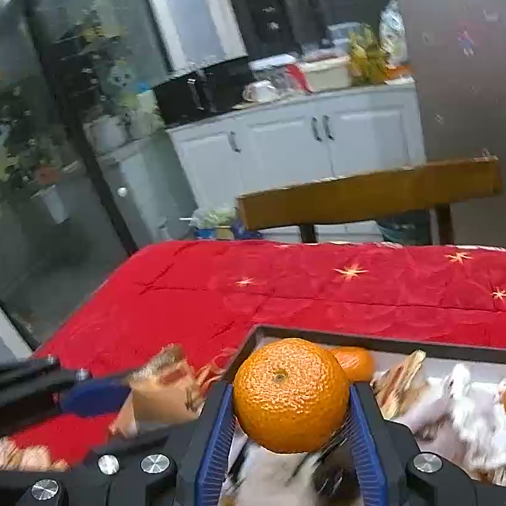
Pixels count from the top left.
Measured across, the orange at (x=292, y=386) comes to 3.5 cm.
